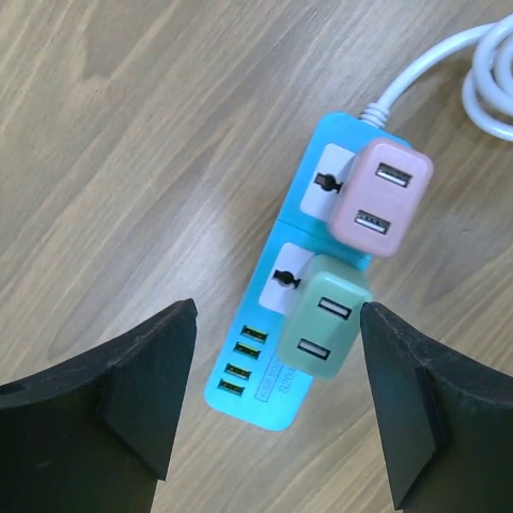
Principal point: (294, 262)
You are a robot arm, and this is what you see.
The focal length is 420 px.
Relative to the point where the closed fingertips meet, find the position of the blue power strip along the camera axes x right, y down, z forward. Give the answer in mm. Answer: -17, 41, 61
